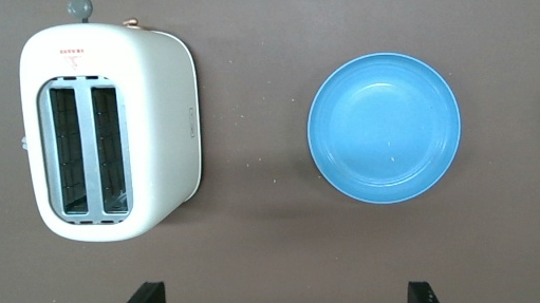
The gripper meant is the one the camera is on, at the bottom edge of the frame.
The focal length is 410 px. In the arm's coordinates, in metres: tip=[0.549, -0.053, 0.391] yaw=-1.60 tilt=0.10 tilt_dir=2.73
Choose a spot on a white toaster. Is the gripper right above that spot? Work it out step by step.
White toaster: pixel (110, 91)
Going straight down, the gripper lands at: (317, 129)
Offset right in the picture ≈ -0.217 m
Offset up in the picture ≈ 0.063 m
Picture right, in the arm's axes = (cos(yaw), sin(yaw)) = (cos(-1.60), sin(-1.60)) = (-0.029, -1.000)
Picture up, in the arm's axes = (-sin(yaw), cos(yaw)) = (1.000, -0.029)
Move = offset right × picture right + offset up × picture up = -0.217 × (-0.029, -1.000) + 0.063 × (1.000, -0.029) = (0.069, 0.215) m
New position = tip + move = (0.549, -0.053) + (0.069, 0.215) = (0.618, 0.162) m
Length of the move = √(0.069² + 0.215²) = 0.226 m
Lined up (within 0.02 m)? 0.226 ≥ 0.02, so no
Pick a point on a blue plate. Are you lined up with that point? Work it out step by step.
Blue plate: pixel (385, 119)
Going straight down, the gripper lands at: (317, 129)
Offset right in the picture ≈ 0.091 m
Offset up in the picture ≈ 0.012 m
Picture right, in the arm's axes = (cos(yaw), sin(yaw)) = (cos(-1.60), sin(-1.60)) = (-0.029, -1.000)
Picture up, in the arm's axes = (-sin(yaw), cos(yaw)) = (1.000, -0.029)
Move = offset right × picture right + offset up × picture up = 0.091 × (-0.029, -1.000) + 0.012 × (1.000, -0.029) = (0.009, -0.091) m
New position = tip + move = (0.549, -0.053) + (0.009, -0.091) = (0.558, -0.144) m
Length of the move = √(0.009² + (-0.091)²) = 0.091 m
Lined up (within 0.02 m)? 0.091 ≥ 0.02, so no
